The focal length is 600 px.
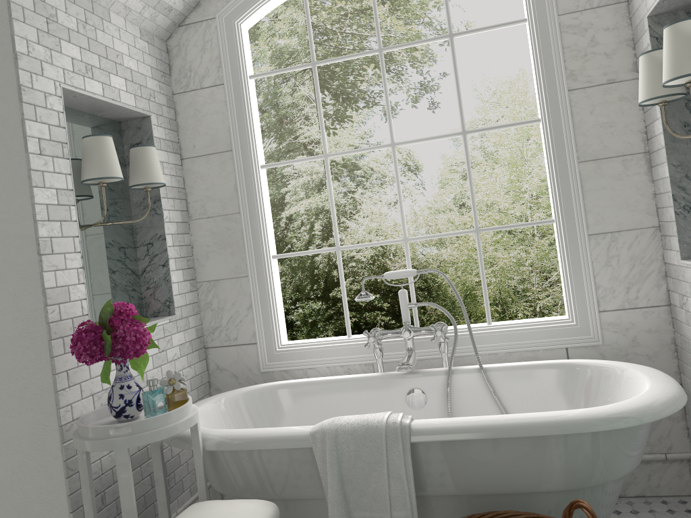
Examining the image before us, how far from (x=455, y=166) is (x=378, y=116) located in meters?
1.28

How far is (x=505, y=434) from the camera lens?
201 cm

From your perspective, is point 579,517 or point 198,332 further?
point 198,332

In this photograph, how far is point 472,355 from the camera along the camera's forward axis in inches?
123

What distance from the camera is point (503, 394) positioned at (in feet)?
9.18

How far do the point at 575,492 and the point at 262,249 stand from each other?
1993mm

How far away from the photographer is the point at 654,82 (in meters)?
2.43

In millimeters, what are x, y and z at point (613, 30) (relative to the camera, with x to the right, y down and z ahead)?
(1320, -1000, 2943)

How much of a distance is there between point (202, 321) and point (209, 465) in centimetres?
118

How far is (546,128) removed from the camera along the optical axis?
9.91 ft

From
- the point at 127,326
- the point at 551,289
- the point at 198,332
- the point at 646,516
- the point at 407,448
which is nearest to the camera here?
the point at 407,448

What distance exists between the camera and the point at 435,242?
8.23 m

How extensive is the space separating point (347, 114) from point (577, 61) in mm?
5688

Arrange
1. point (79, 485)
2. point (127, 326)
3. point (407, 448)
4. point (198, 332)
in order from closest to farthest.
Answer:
point (407, 448) → point (127, 326) → point (79, 485) → point (198, 332)

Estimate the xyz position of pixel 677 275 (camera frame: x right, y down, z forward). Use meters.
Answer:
(1.51, 0.19, 2.72)

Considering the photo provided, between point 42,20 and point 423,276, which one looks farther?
point 423,276

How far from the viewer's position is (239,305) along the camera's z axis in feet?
11.3

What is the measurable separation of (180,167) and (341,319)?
5.40m

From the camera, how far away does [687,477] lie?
2.89 m

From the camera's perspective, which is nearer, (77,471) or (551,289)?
(77,471)

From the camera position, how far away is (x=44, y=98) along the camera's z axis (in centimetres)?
246

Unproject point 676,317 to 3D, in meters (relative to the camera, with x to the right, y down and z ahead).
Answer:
(1.57, 0.40, 2.83)

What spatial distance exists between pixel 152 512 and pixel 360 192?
6.08 metres
